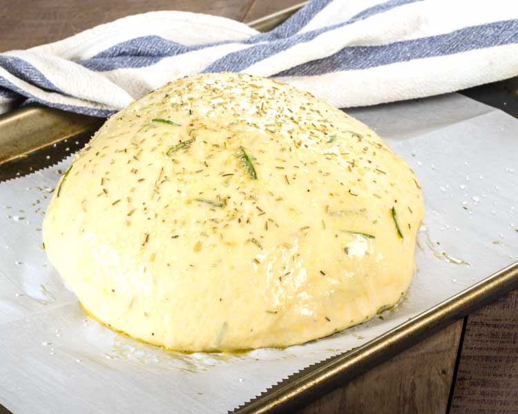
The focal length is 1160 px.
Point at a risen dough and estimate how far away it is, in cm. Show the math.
Location: (234, 217)
Edge pixels: (46, 219), (422, 217)
Span in pixels = sqrt((422 - 46)^2 + (219 - 217)^2) = 376 px
Physical span ≈ 21.7 cm
Depth = focal length * physical span / span in pixels = 1160 * 21.7 / 376 = 66.9 cm
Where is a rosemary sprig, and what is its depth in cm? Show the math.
Location: (359, 234)
Edge pixels: (342, 230), (375, 237)
Span in pixels = sqrt((375 - 342)^2 + (237 - 230)^2) = 34 px
Physical span ≈ 2.0 cm
Depth = focal length * physical span / span in pixels = 1160 * 2.0 / 34 = 68.2 cm
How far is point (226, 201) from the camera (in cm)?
65.8
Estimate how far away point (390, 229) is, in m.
0.685
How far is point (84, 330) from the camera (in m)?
0.667
